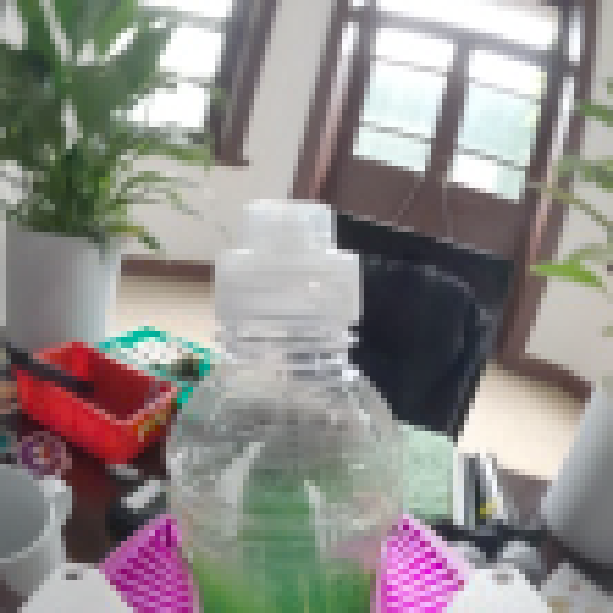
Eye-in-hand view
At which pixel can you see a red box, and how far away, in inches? (102, 394), 19 inches
